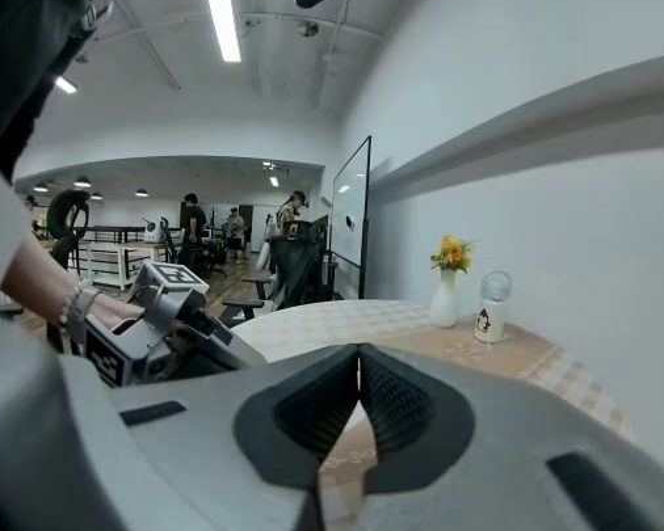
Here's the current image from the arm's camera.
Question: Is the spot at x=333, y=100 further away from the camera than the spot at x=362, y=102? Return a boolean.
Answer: True

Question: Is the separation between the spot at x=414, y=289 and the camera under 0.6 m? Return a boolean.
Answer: False

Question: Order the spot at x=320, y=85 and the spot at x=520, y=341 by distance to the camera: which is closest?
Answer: The closer one is the spot at x=520, y=341.

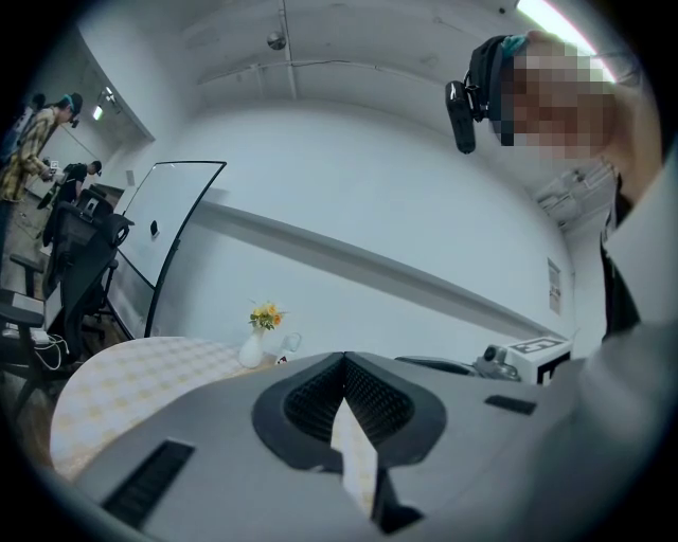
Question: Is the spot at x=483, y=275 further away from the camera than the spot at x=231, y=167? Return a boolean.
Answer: False

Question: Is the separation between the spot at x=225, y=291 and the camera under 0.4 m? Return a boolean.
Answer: False

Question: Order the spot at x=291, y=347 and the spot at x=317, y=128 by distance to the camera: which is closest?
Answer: The closer one is the spot at x=291, y=347.

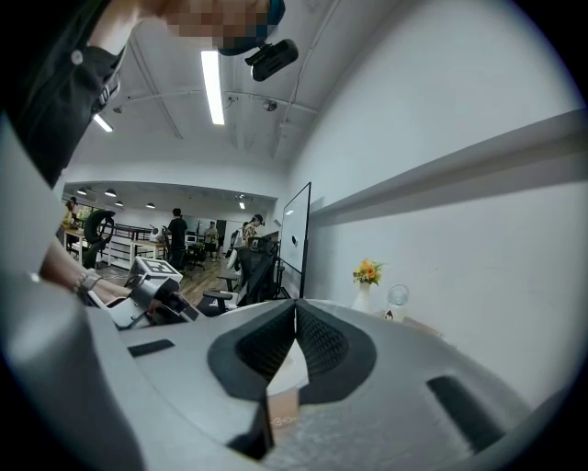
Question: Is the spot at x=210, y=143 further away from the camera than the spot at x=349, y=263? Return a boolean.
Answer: True

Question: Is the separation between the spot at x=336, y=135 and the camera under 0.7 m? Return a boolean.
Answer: False

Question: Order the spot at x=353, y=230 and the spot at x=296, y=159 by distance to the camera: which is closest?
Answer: The closer one is the spot at x=353, y=230.

